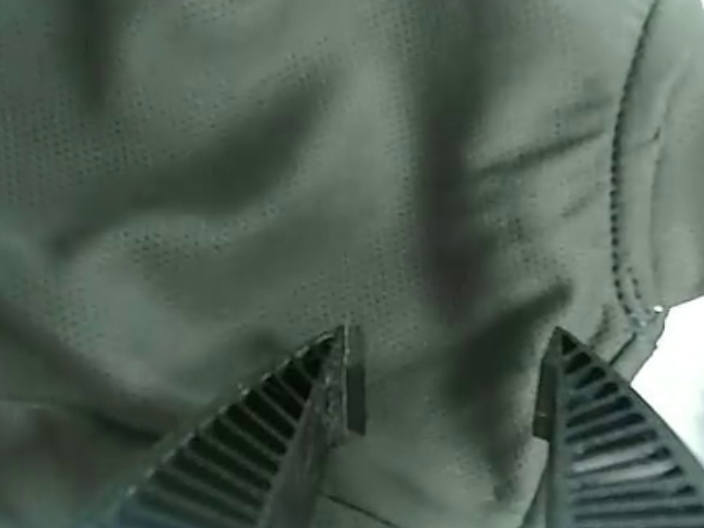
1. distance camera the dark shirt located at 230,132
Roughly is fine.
0.14 meters
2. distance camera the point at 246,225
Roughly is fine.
0.14 meters
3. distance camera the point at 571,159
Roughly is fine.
0.14 meters
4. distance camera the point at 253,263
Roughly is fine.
0.14 meters
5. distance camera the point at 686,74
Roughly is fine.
0.14 meters
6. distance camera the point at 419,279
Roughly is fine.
0.14 meters
